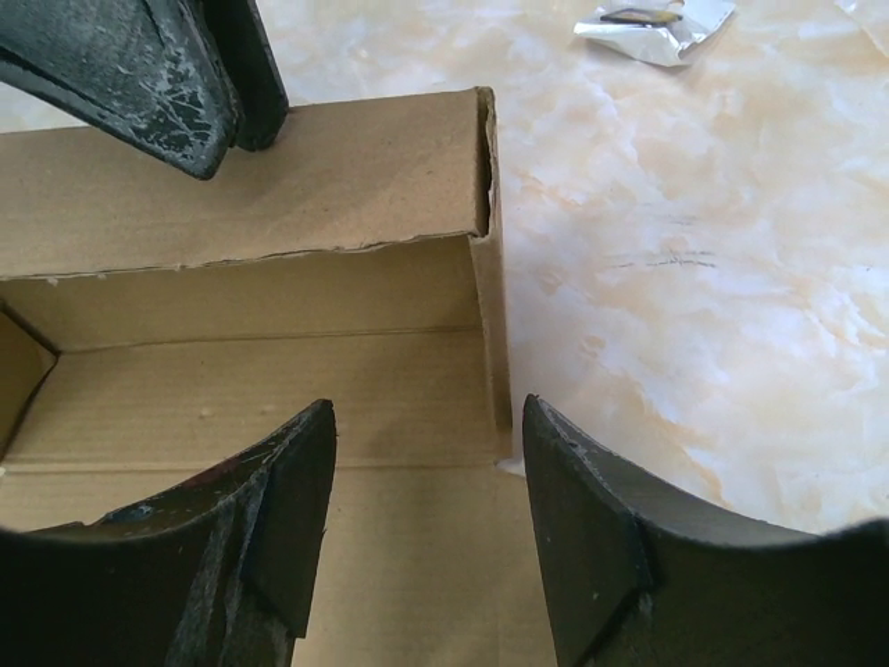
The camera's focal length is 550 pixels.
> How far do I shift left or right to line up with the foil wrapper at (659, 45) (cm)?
right: 9.5
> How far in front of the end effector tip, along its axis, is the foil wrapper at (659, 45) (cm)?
16.0
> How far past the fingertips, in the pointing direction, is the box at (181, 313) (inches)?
1.9
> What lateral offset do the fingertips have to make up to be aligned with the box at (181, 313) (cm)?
left: 8.7
